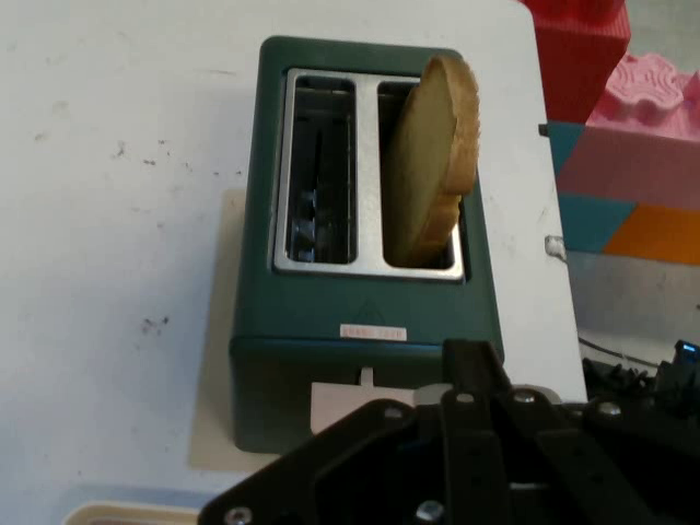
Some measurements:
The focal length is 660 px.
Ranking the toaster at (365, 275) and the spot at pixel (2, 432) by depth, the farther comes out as the spot at pixel (2, 432).
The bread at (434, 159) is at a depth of 326 millimetres.
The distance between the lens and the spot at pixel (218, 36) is 629 millimetres.
